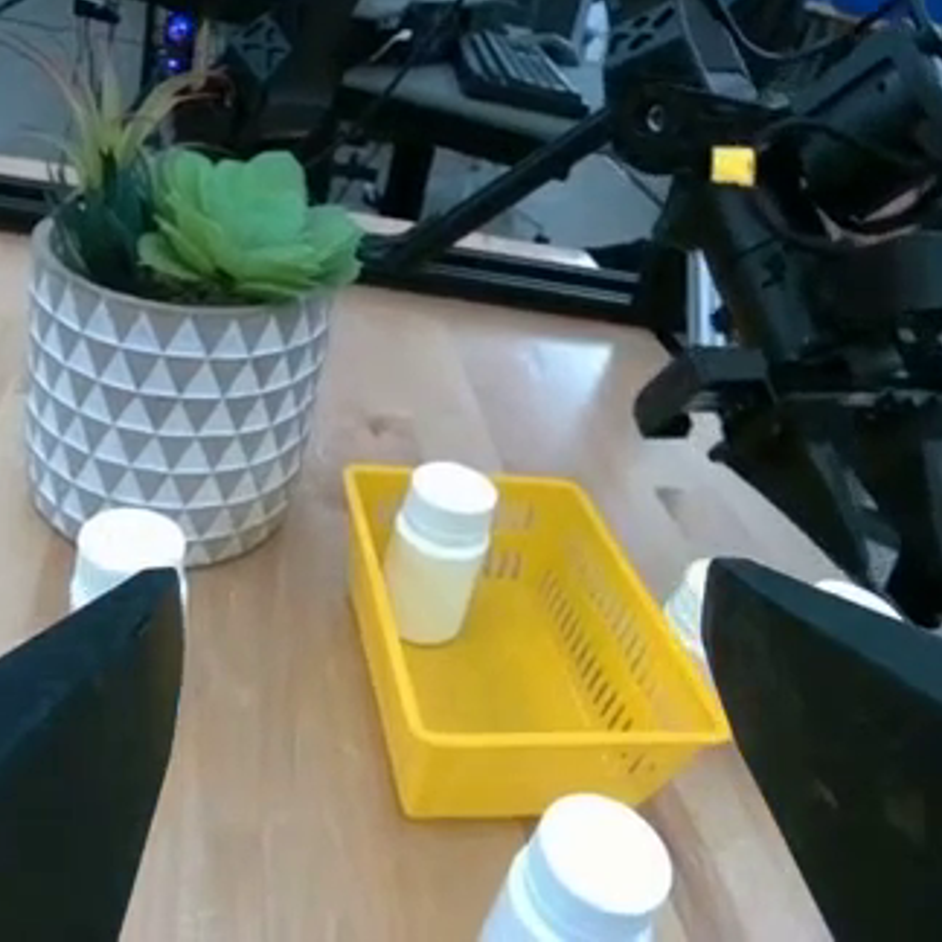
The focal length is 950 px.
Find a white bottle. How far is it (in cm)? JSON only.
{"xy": [585, 894], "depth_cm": 23.9}
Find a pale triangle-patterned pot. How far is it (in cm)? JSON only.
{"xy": [172, 388], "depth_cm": 37.1}
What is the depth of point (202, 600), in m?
0.411
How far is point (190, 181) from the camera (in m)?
0.380
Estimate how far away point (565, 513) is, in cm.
43.3
